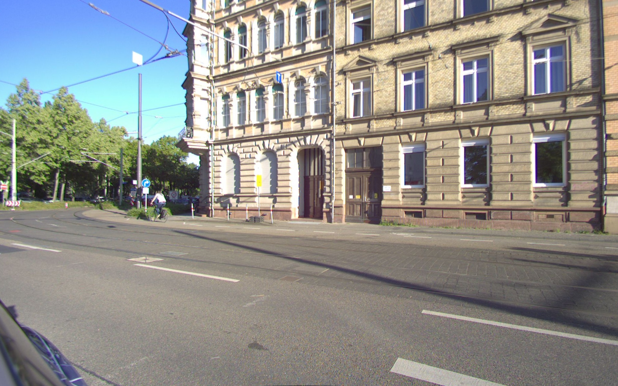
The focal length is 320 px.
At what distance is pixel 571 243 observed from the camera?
412 inches

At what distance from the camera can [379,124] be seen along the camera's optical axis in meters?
16.1

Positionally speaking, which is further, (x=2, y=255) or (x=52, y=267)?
(x=2, y=255)

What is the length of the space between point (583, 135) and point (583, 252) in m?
6.09

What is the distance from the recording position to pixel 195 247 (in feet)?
31.3

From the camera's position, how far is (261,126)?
19.9 m

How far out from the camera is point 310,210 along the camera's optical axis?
19325 mm

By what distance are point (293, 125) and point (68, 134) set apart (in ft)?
147

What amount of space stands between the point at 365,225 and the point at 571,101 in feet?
31.6

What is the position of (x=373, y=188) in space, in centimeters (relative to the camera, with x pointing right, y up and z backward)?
(355, 15, -1648)

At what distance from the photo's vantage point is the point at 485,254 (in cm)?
824

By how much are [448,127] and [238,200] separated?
12795 millimetres

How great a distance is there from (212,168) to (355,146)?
1005 cm

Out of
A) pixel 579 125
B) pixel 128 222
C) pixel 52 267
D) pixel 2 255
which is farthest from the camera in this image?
pixel 128 222

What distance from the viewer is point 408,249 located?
915cm

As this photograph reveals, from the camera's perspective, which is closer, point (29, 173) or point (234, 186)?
point (234, 186)

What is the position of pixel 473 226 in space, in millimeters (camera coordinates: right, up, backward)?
(7316, -1460, -13863)

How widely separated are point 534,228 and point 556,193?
5.10 feet

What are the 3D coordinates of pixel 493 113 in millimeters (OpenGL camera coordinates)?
(8081, 3273, -13696)

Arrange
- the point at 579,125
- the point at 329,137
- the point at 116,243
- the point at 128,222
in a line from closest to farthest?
the point at 116,243
the point at 579,125
the point at 329,137
the point at 128,222

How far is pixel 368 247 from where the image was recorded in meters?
9.47

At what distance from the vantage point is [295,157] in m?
18.8
